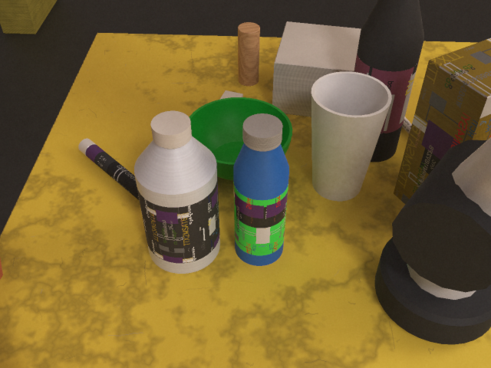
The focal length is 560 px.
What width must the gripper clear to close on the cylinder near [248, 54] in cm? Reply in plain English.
About 2.5 cm across.
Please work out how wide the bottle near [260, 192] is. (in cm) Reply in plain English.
Somewhere near 4.3 cm.
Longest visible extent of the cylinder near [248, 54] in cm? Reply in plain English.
7.8 cm, roughly.
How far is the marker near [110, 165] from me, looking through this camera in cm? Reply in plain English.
Maybe 57.6 cm.
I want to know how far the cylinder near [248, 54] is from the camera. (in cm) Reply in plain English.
I'd say 67.7 cm.
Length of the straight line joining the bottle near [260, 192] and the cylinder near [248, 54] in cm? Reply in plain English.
It comes to 29.1 cm.
